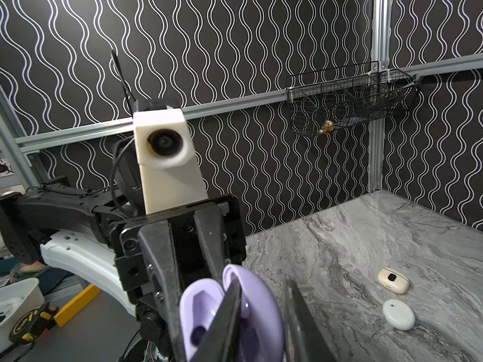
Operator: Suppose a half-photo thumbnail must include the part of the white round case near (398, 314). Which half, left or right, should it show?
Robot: Right
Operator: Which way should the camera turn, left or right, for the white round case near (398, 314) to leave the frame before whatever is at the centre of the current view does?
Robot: Left
